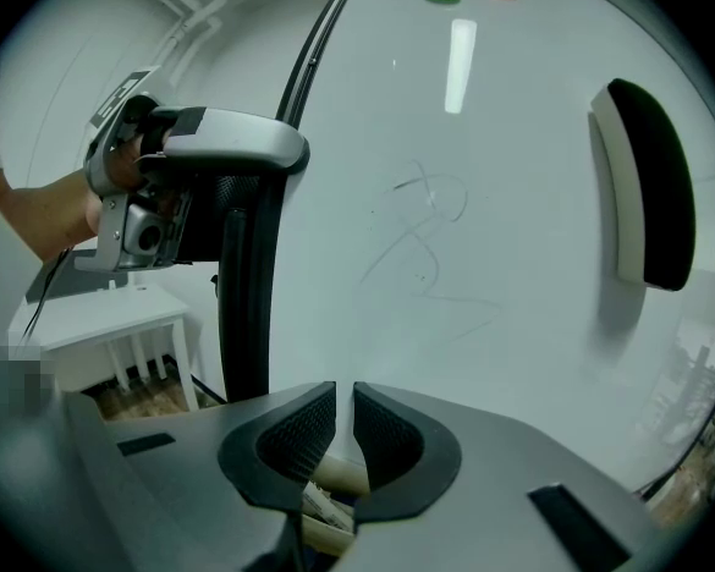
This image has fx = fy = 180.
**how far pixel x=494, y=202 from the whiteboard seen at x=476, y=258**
Close to 3.4cm.

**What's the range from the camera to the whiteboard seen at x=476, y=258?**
It's roughly 8.9cm from the lens.

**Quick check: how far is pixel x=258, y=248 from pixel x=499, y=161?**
That's roughly 15.5cm.

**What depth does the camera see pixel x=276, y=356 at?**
11.1cm or so.

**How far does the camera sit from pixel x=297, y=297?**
Roughly 10.7cm.

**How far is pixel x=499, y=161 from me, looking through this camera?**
That's 8.1cm.

